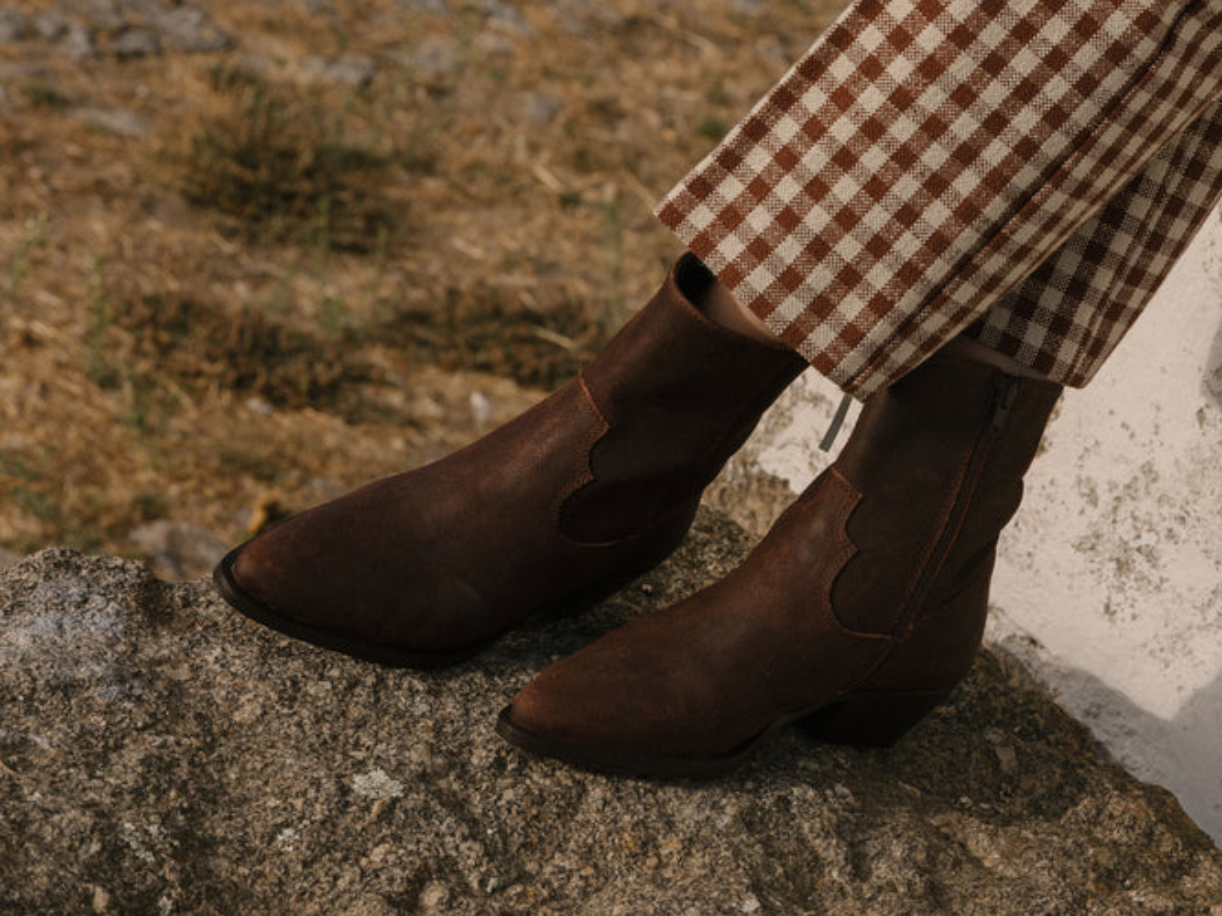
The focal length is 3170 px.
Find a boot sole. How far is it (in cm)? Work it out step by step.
Pixel: (706, 768)
Opposite edges: (513, 746), (944, 702)
Size in pixels = √((944 - 513)² + (746 - 702)²) = 433 px
True size ≈ 20.9 cm
Distance = focal length × true size / size in pixels = 3170 × 20.9 / 433 = 153.0 cm
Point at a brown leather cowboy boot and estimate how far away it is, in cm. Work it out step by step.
Pixel: (521, 499)
Opposite edges: (279, 631), (797, 354)
Size in pixels = √((797 - 279)² + (631 - 354)²) = 587 px
True size ≈ 27.8 cm
Distance = focal length × true size / size in pixels = 3170 × 27.8 / 587 = 150.1 cm
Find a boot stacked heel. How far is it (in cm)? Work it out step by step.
Pixel: (871, 719)
Opposite edges: (805, 730), (944, 702)
Size in pixels = √((944 - 805)² + (730 - 702)²) = 142 px
True size ≈ 6.9 cm
Distance = focal length × true size / size in pixels = 3170 × 6.9 / 142 = 154.0 cm
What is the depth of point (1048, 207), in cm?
139.7
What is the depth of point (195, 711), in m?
1.446
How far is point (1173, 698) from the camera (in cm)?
169.2
